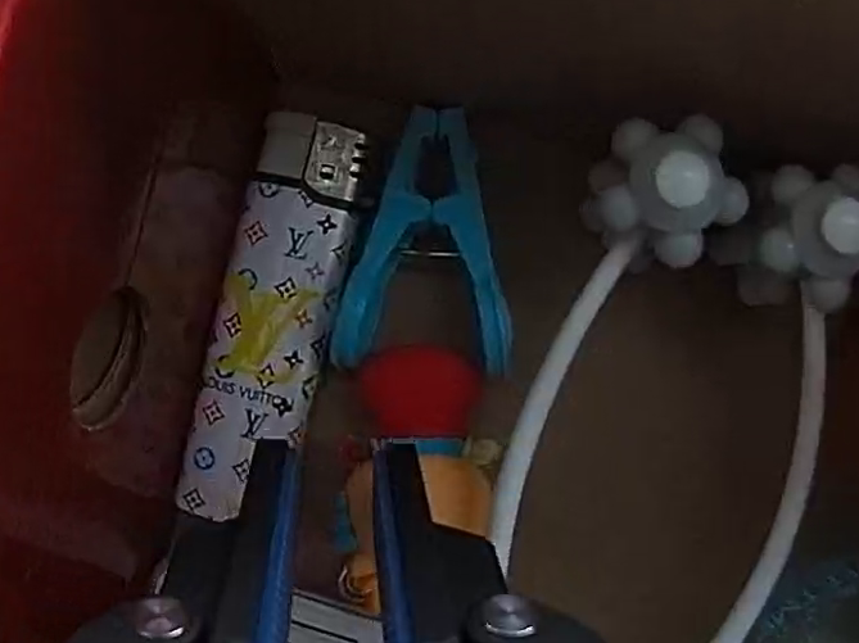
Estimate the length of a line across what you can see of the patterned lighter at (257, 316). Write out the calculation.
True size ≈ 2.1 cm
Edges: (219, 307), (328, 334)
Apparent size = √((328 − 219)² + (334 − 307)²) = 112 px
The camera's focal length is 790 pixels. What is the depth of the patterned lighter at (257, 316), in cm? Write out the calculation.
Distance from the camera = focal length × true size / apparent size = 790 × 2.1 / 112 = 14.8 cm
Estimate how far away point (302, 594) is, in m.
0.137
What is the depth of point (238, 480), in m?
0.140
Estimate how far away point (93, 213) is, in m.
0.100
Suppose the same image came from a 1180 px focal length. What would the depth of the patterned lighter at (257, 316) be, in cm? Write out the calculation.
Distance from the camera = focal length × true size / apparent size = 1180 × 2.1 / 112 = 22.1 cm
